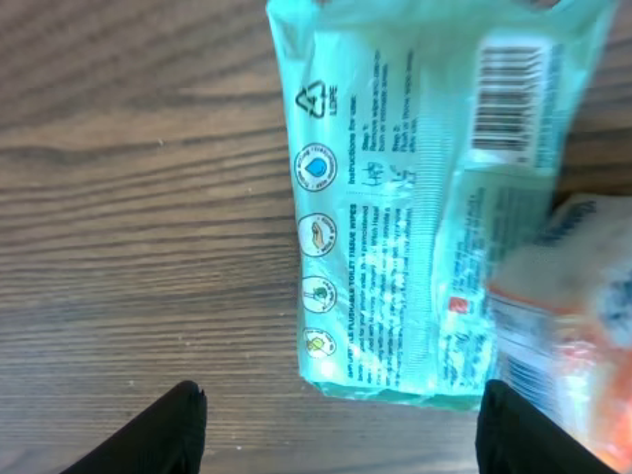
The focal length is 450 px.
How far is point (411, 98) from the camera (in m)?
0.111
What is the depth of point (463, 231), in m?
0.121
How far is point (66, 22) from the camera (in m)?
0.137
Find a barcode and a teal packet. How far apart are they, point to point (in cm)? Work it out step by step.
Barcode: pixel (511, 63), depth ≈ 10.4 cm
Teal packet: pixel (434, 84), depth ≈ 10.9 cm
Gap in the image plane ≈ 1.7 cm
Depth gap = 10.9 − 10.4 = 0.5 cm
Distance = √(gap in the image plane² + depth gap²) = √(1.7² + 0.5²) = 1.8 cm
